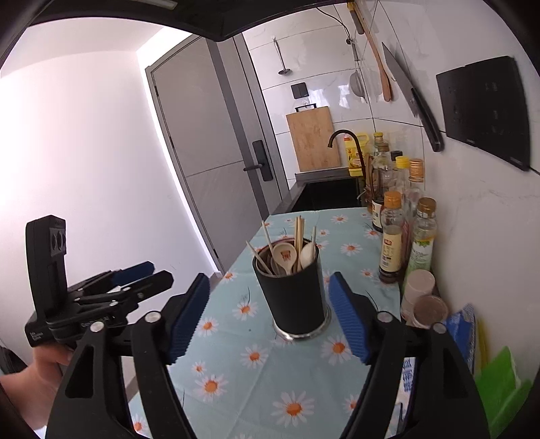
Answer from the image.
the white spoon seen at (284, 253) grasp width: 1.9 in
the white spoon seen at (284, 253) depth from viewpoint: 14.4 in
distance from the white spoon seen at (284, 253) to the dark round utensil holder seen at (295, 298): 3.6 in
